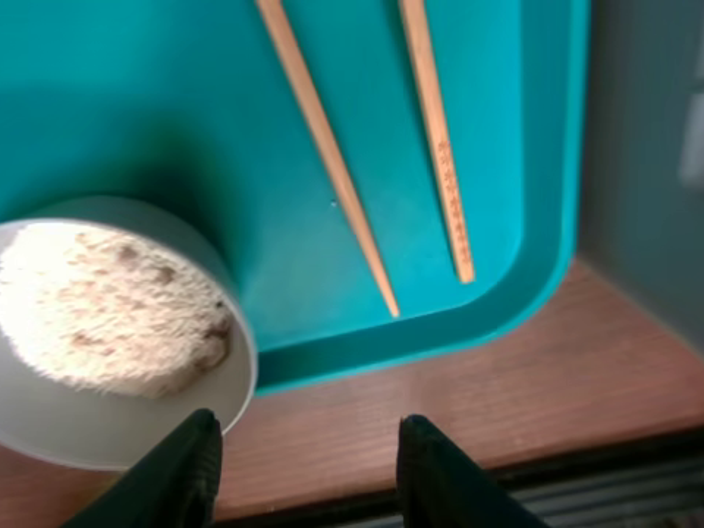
What's the z-distance of the spot at pixel (497, 104) from the camera?
Approx. 18.7 centimeters.
how far away is the spot at pixel (332, 248) from the camera in this shot
Approx. 20.9 centimeters.
Is the spot at pixel (436, 191) located more distant from the camera compared to the spot at pixel (578, 439)? True or false?
False.
Which one is more distant from the lens: the spot at pixel (533, 283) or the spot at pixel (112, 65)?
The spot at pixel (533, 283).
